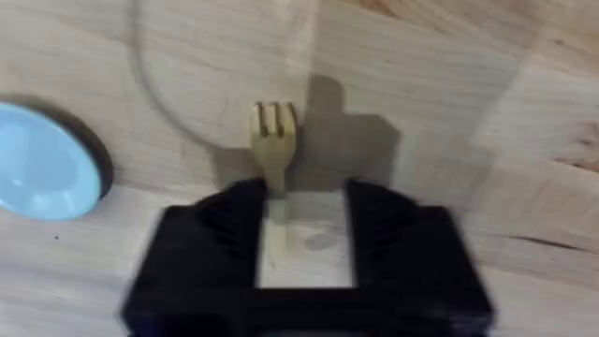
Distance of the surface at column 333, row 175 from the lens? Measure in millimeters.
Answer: 202 mm
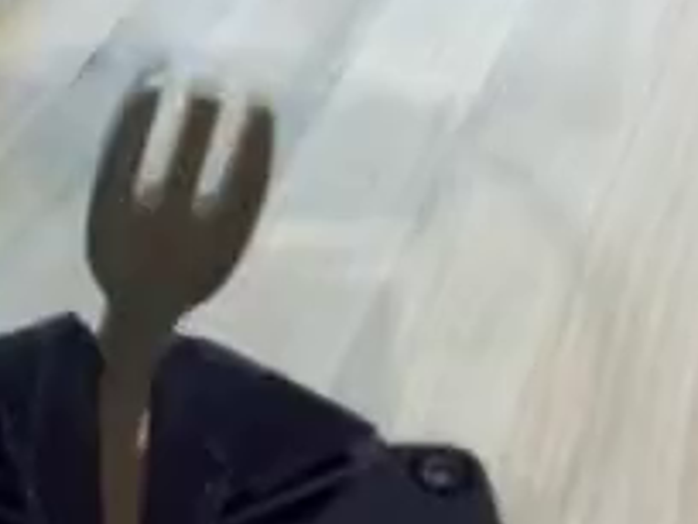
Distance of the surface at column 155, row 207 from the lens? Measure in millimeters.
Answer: 186 mm
